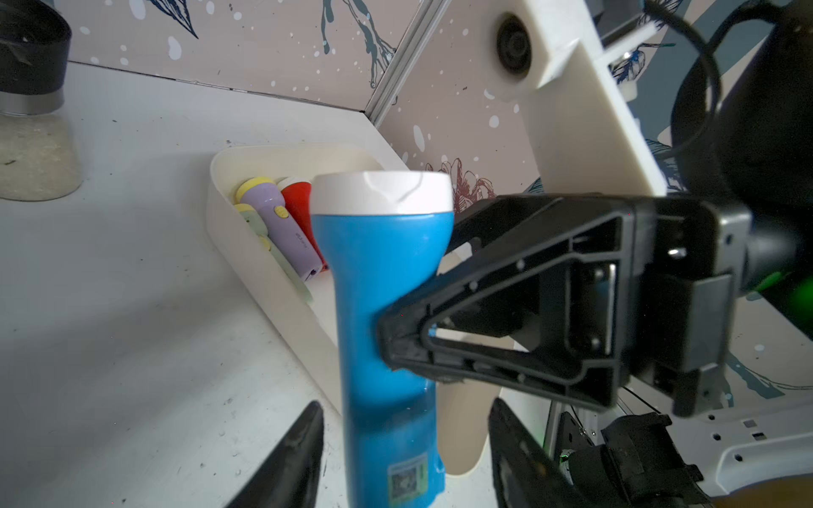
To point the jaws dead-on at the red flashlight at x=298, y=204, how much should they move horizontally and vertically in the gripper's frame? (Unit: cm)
Left by 13.0 centimetres, then down by 2.5 centimetres.
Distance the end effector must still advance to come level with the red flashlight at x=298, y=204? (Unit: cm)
27.5 centimetres.
